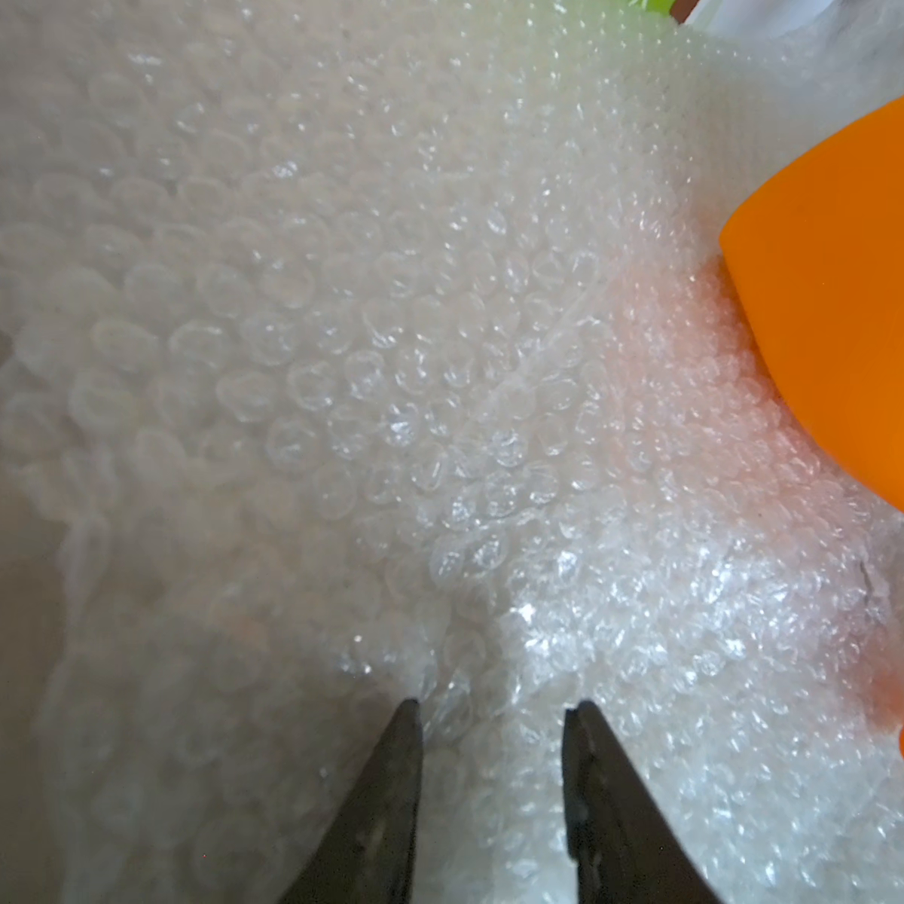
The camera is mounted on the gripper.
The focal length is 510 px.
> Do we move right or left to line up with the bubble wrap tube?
I'd say left.
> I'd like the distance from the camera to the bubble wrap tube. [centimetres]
11.2 cm from the camera.
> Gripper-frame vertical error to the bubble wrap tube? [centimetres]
It's 4.2 cm up.
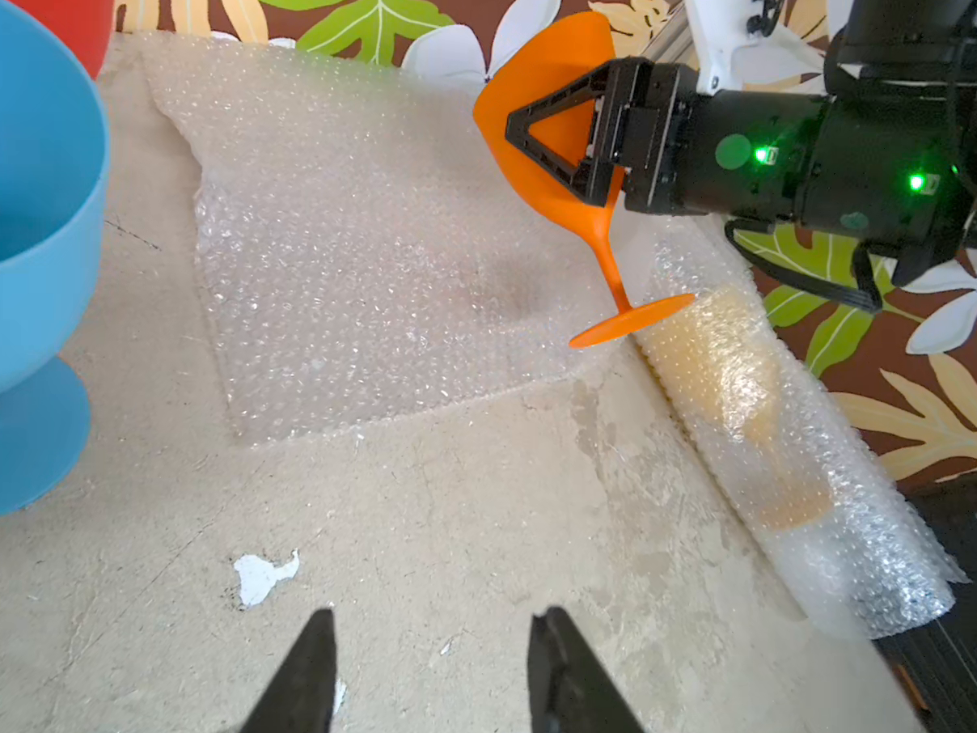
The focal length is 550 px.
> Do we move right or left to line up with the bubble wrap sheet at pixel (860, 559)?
I'd say right.
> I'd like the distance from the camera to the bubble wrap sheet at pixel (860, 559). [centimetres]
36.6 cm from the camera.
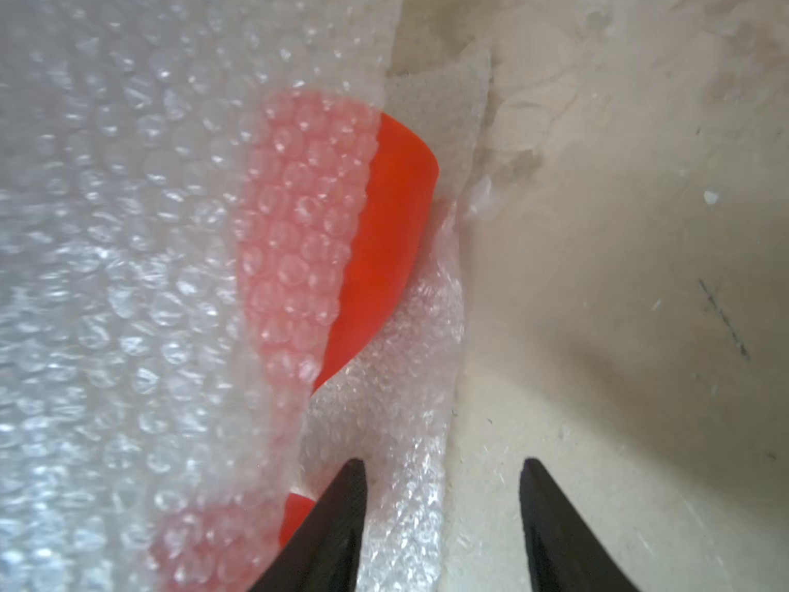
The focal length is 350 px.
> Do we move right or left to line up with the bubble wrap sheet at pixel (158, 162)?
I'd say left.
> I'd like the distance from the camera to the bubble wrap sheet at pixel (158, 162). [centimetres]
8.2 cm from the camera.
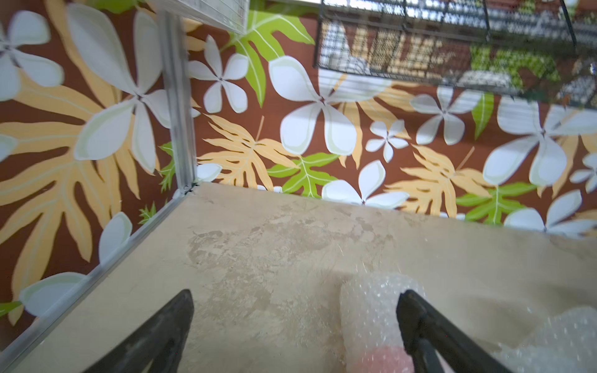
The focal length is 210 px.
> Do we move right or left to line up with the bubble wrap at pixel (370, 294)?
I'd say right.
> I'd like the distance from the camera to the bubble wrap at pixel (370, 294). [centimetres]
21.6 cm from the camera.
